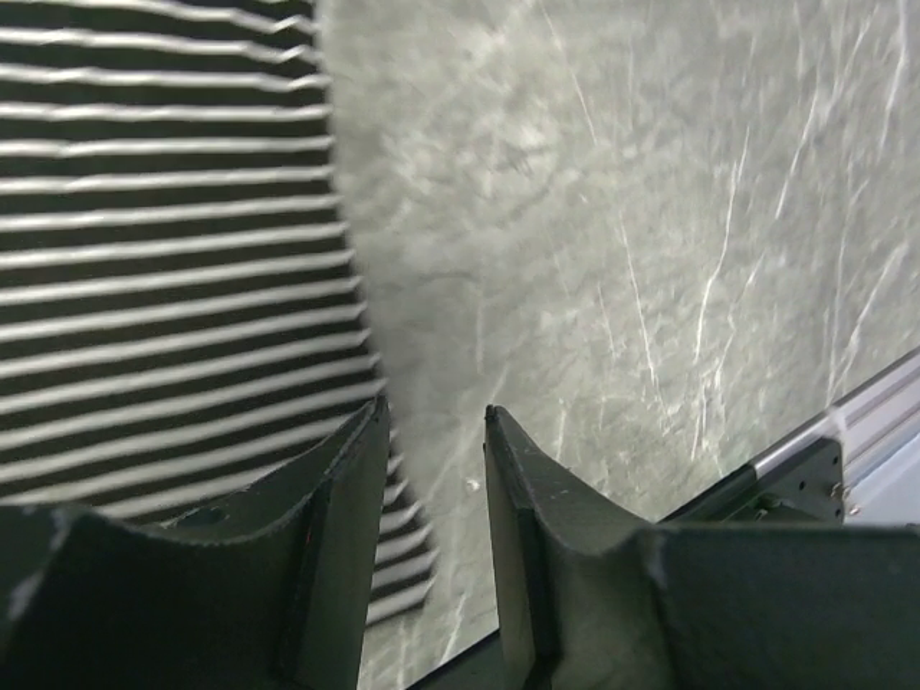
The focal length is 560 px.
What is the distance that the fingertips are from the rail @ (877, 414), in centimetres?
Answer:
42.2 cm
